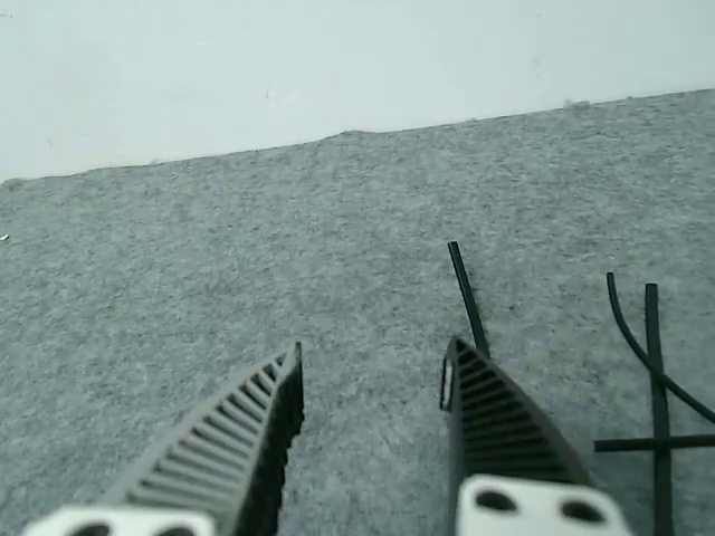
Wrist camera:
[request] Depth estimate for the point at (611, 126), please.
[reply] 15.2 in
[request] Which is more close to camera, the point at (31, 270) or the point at (404, 465)?
[reply] the point at (404, 465)
[request] Is the point at (350, 29) in excess of 11 in from the lens?
[reply] yep
